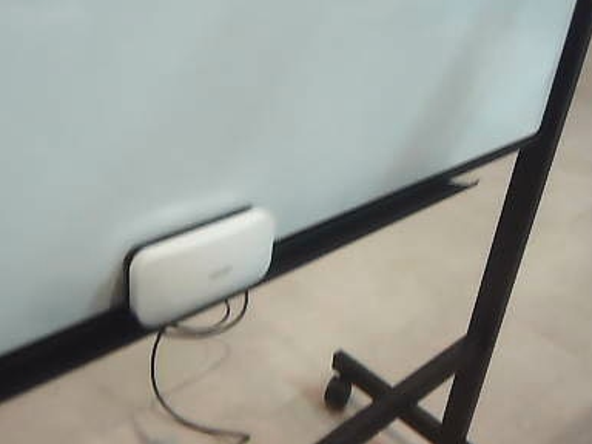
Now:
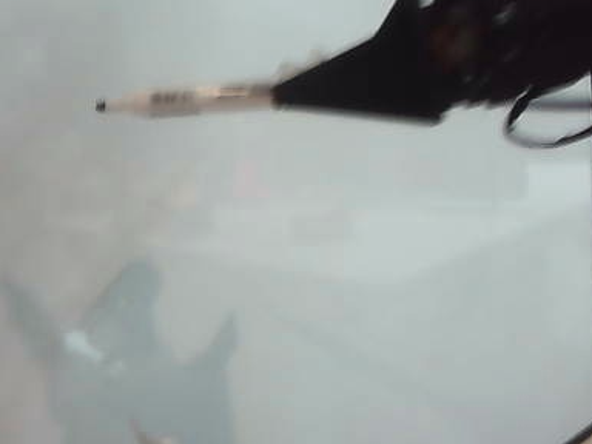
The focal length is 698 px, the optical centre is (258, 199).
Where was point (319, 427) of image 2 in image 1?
[259, 46]
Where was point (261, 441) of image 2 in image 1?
[189, 38]
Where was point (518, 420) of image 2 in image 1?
[459, 111]
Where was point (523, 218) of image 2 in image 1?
out of view
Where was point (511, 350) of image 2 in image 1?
[476, 31]
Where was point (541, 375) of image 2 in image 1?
[495, 70]
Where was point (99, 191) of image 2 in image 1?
out of view
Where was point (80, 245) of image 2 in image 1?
out of view
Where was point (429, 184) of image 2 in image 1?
out of view
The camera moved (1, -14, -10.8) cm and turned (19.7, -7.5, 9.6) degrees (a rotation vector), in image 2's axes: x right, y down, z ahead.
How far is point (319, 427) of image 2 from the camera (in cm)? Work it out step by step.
In image 1: (259, 46)
Lens distortion: small
With the camera's turn undone = (259, 46) rotated by (-19.7, 7.5, -9.6) degrees = (345, 282)
Disparity in y = 282 - 427 = -145 px
Pixels from centre = 282 - 199 = 83 px
Depth = (focal length * move down - pixels from centre * move ahead) / disparity = (698 * (-14) - 83 * (-10.8)) / (-145) = (-9772 - (-896.4)) / (-145) = -8875.6 / (-145) = 61.2 cm
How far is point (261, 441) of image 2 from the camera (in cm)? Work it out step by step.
In image 1: (189, 38)
Lens distortion: small
With the camera's turn undone = (189, 38) rotated by (-19.7, 7.5, -9.6) degrees = (276, 286)
Disparity in y = 286 - 441 = -155 px
Pixels from centre = 286 - 199 = 87 px
Depth = (focal length * move down - pixels from centre * move ahead) / disparity = (698 * (-14) - 87 * (-10.8)) / (-155) = (-9772 - (-939.6)) / (-155) = -8832.4 / (-155) = 57.0 cm
